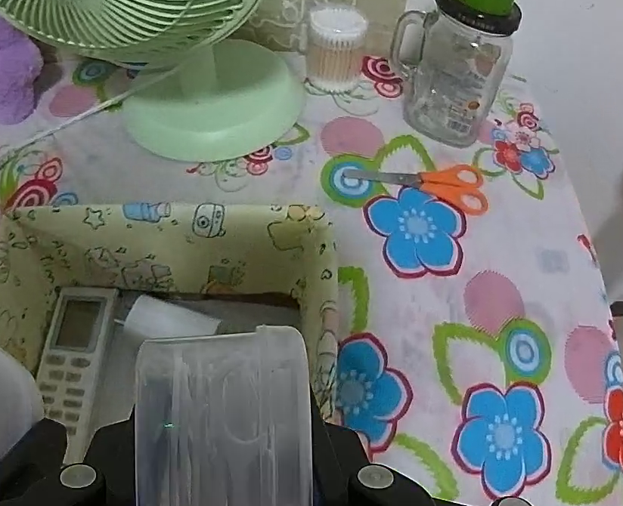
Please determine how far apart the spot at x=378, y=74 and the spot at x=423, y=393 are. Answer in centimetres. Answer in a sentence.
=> The real-world distance between the spot at x=378, y=74 and the spot at x=423, y=393 is approximately 33.3 cm.
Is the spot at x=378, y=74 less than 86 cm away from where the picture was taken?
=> Yep
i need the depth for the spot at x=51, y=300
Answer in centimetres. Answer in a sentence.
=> The scene depth at the spot at x=51, y=300 is 28.1 cm.
